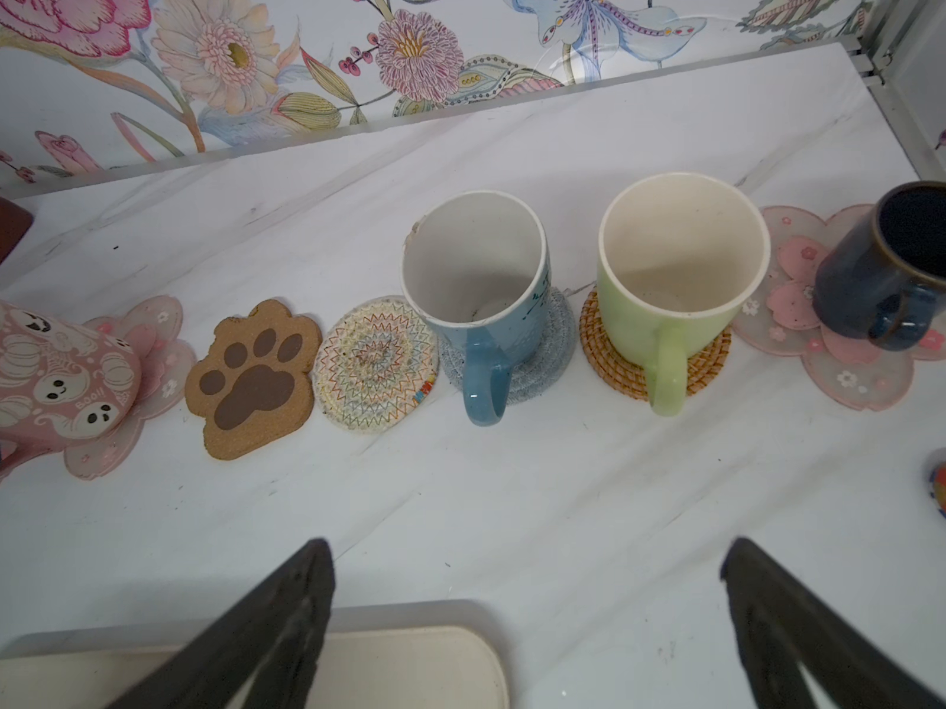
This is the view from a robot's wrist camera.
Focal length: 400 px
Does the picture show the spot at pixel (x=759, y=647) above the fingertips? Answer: no
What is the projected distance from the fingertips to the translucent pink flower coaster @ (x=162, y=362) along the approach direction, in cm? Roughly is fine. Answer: 25cm
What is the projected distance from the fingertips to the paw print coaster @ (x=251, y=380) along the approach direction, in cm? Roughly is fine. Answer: 22cm
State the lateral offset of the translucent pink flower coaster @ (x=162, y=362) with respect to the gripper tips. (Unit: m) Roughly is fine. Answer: left by 0.32m
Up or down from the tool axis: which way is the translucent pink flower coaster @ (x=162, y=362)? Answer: down
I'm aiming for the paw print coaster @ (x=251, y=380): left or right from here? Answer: left
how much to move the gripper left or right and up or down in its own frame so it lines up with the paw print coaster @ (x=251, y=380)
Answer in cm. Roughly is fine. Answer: left by 22cm, down by 9cm
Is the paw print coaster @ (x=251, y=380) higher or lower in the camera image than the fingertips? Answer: higher
